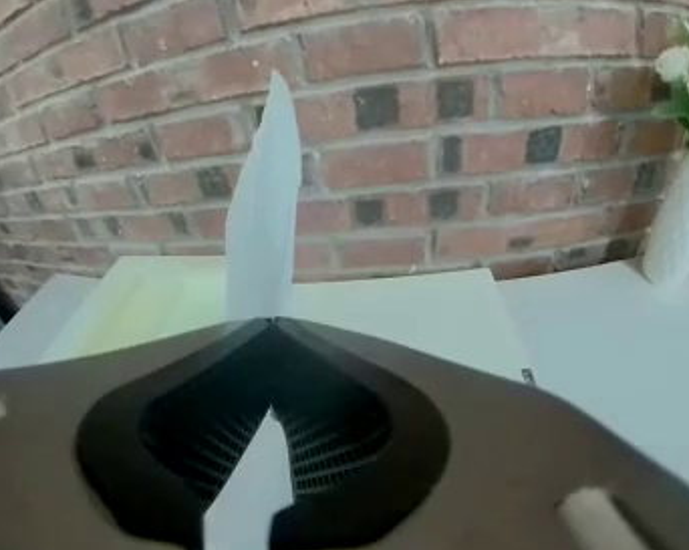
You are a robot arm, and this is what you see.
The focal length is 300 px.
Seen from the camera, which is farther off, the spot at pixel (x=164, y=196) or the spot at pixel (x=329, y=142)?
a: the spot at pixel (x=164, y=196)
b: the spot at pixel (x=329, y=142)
a: the spot at pixel (x=164, y=196)

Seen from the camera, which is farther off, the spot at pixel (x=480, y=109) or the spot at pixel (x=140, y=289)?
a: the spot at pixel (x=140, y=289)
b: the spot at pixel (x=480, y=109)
a: the spot at pixel (x=140, y=289)

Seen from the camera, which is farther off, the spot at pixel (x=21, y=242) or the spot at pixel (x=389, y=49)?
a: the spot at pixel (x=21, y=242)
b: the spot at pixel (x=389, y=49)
a: the spot at pixel (x=21, y=242)

